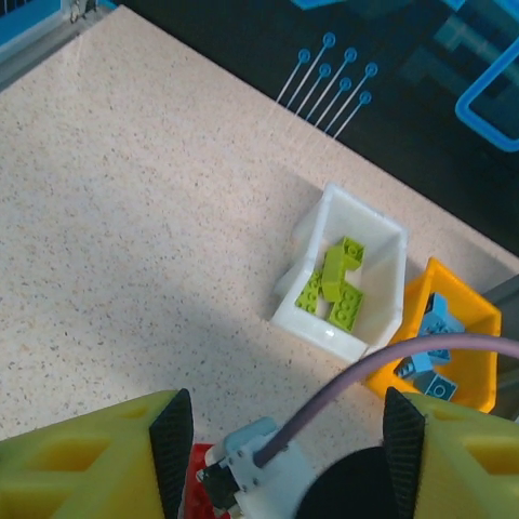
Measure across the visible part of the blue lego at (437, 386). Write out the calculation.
Physical span ~ 4.6 cm
Opposite edges: (418, 378), (453, 393)
Span in pixels = sqrt((453 - 418)**2 + (393 - 378)**2) = 38 px
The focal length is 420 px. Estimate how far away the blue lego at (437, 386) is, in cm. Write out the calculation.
Depth = focal length * physical span / span in pixels = 420 * 4.6 / 38 = 50.8 cm
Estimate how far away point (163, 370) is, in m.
0.374
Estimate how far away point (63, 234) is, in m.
0.394
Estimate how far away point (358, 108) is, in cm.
65.4
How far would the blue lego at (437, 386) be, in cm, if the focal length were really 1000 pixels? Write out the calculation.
Depth = focal length * physical span / span in pixels = 1000 * 4.6 / 38 = 121.1 cm
